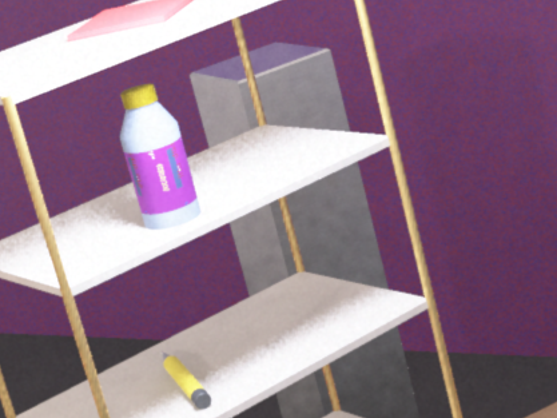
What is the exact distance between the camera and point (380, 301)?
151.5 cm

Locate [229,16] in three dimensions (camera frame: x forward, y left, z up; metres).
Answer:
(1.316, 0.043, 0.166)

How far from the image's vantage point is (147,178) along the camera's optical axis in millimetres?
1322

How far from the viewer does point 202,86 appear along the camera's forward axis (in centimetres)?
269.8

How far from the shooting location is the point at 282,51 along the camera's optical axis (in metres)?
2.705

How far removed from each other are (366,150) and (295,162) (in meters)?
0.067

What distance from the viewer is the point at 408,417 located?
283.0 cm

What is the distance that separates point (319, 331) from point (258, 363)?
0.247ft

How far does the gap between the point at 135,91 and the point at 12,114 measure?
0.150 meters

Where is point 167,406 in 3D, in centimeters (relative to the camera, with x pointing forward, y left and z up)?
(139.6, 10.1, -18.1)

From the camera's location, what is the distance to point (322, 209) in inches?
105.32

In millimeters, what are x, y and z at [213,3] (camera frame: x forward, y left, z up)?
(1369, 59, 185)

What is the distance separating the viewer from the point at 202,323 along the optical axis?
157.4 centimetres

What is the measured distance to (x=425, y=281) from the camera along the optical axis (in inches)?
58.24

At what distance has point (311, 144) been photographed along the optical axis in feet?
4.854

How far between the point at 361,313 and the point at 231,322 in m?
0.142
